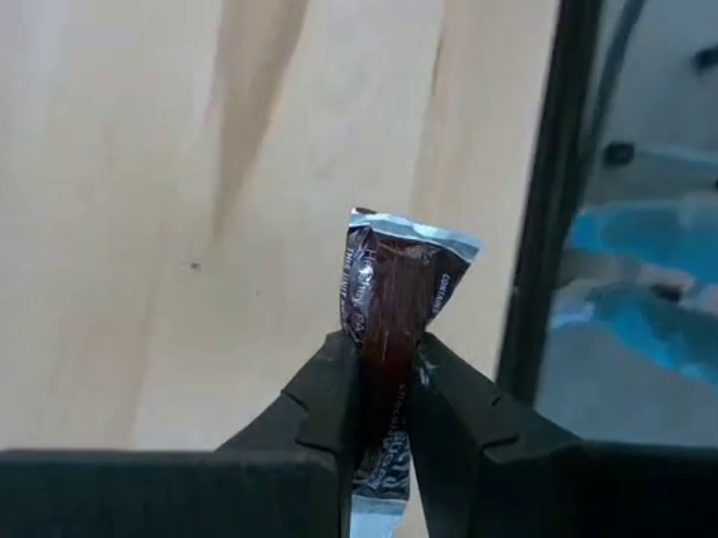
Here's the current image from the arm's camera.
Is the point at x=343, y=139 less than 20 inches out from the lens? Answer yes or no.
yes
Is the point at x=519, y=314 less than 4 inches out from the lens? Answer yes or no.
no
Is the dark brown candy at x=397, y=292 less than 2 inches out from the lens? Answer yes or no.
no
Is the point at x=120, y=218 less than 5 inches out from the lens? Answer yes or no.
no
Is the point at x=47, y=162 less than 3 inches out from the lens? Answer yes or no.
no
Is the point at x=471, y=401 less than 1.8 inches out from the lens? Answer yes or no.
no
